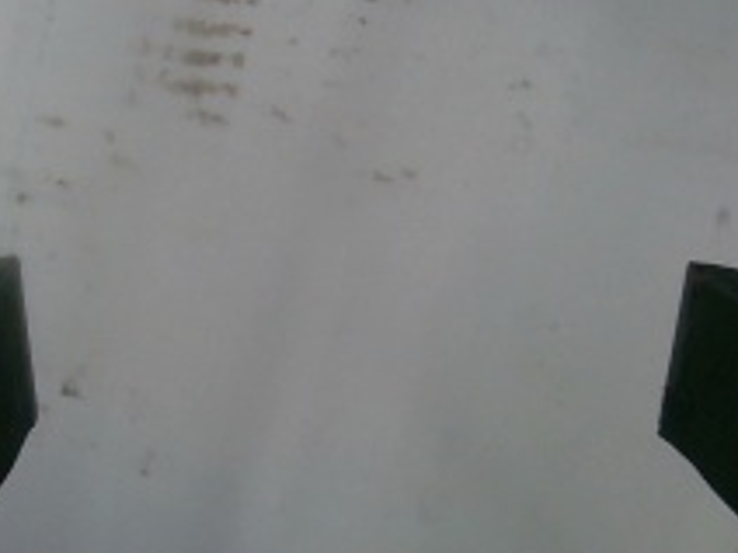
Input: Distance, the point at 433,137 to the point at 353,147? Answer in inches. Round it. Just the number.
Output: 1
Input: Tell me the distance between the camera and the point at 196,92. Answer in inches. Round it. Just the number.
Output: 11
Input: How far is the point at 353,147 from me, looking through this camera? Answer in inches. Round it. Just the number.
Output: 11
